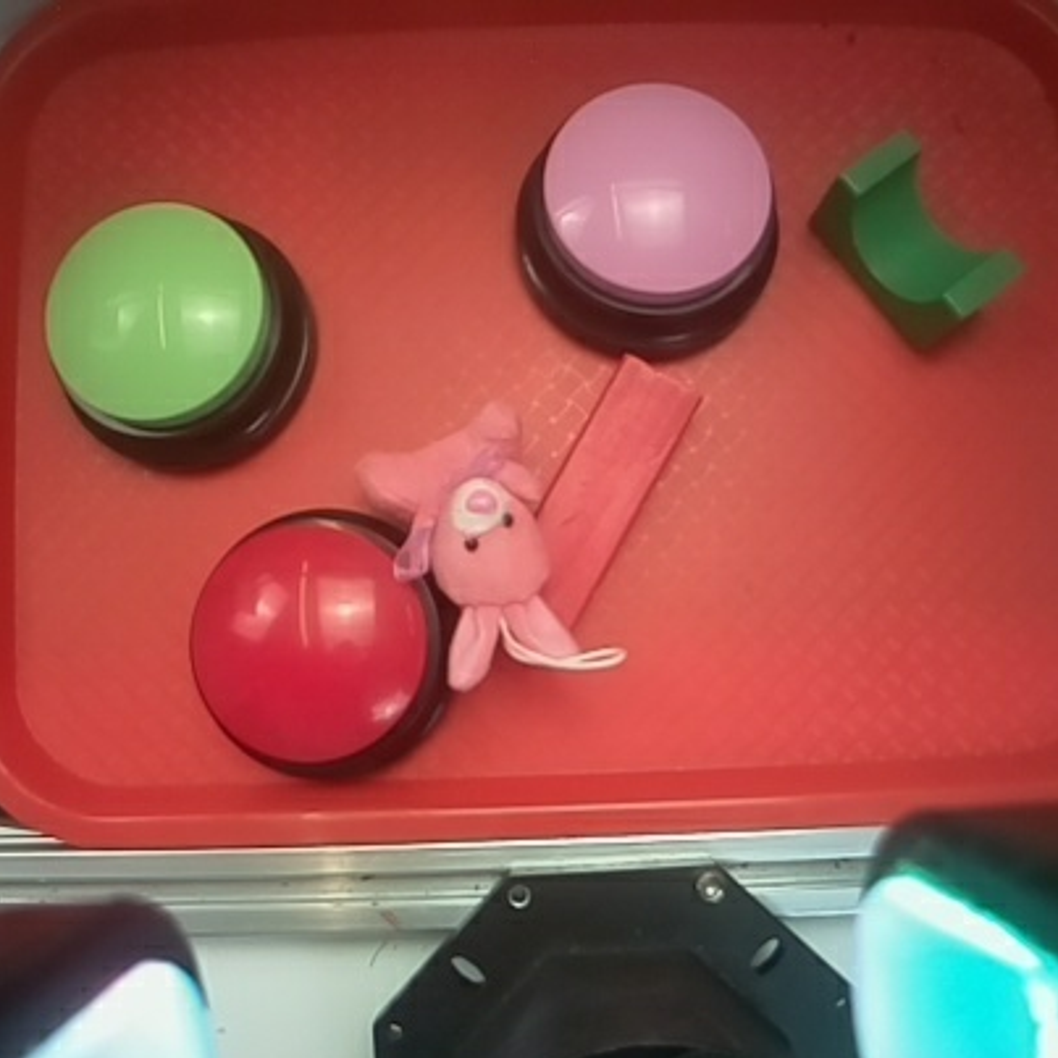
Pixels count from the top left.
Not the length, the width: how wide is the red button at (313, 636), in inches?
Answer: about 2.9 inches
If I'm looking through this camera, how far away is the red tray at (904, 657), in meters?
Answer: about 0.288 meters
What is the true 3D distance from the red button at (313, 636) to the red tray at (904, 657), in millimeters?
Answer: about 191 millimeters
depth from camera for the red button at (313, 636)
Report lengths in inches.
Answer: about 9.8 inches
